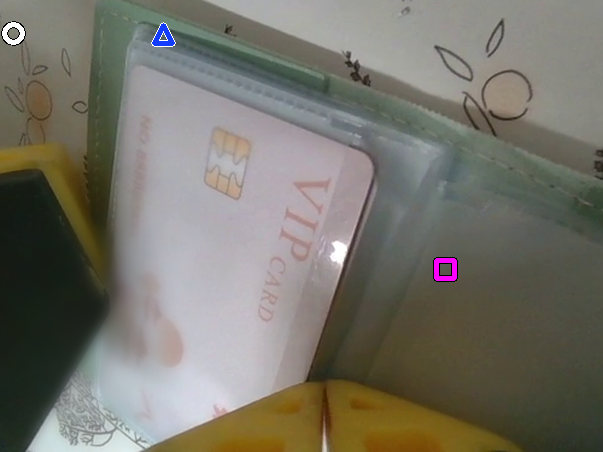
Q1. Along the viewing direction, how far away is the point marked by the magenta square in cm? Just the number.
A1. 7.7

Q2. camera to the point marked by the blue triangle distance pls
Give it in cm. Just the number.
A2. 9.9

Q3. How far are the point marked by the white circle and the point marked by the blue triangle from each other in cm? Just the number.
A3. 6.6

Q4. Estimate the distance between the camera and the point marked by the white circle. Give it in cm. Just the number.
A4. 13.6

